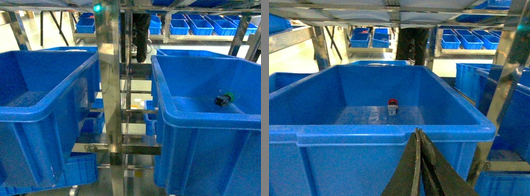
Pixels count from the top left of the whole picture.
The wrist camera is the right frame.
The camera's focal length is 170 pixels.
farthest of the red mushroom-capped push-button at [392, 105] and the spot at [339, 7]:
red mushroom-capped push-button at [392, 105]
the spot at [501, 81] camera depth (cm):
30.2
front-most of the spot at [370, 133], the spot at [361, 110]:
spot at [370, 133]
